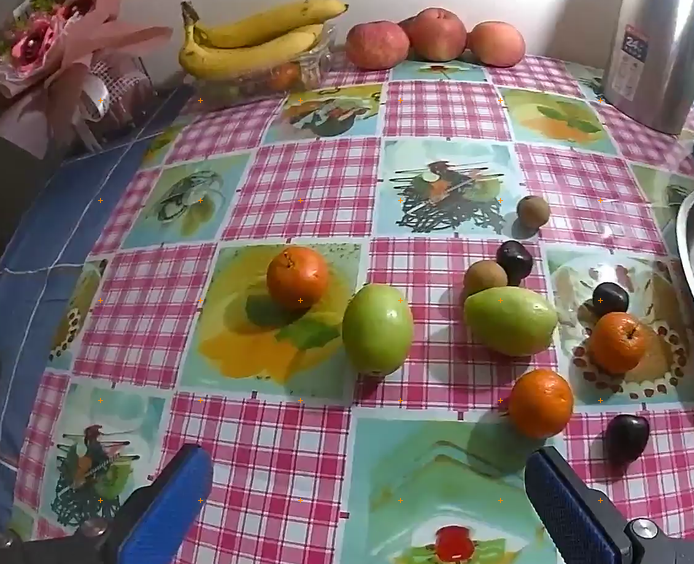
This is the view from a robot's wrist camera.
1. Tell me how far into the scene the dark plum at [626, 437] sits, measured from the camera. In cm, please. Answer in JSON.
{"estimate_cm": 14.6}
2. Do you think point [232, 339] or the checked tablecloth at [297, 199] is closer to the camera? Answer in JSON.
{"estimate": "point [232, 339]"}
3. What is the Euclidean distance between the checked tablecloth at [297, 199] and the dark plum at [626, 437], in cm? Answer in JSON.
{"estimate_cm": 28.3}
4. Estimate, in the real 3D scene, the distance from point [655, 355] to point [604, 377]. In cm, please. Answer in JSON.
{"estimate_cm": 4.8}
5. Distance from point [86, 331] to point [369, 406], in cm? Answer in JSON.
{"estimate_cm": 25.0}
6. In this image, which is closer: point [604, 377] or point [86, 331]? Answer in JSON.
{"estimate": "point [604, 377]"}
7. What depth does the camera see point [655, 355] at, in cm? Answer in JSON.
{"estimate_cm": 18.2}
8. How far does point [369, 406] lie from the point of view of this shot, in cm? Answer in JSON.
{"estimate_cm": 19.9}
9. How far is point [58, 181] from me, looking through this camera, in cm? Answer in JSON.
{"estimate_cm": 45.5}
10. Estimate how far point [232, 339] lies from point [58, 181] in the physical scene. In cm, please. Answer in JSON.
{"estimate_cm": 48.7}
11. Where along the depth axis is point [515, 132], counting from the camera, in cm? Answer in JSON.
{"estimate_cm": 31.5}
